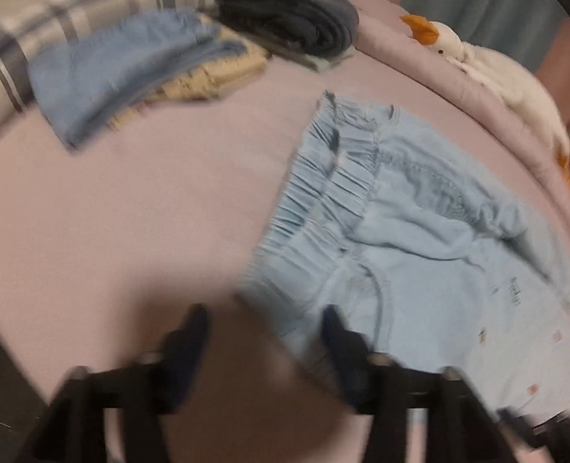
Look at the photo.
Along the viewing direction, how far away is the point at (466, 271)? 18.0 centimetres
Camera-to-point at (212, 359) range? 11.8 centimetres
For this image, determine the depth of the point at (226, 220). 16.3 centimetres
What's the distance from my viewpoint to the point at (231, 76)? 23.5 centimetres
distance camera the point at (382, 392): 6.1 centimetres
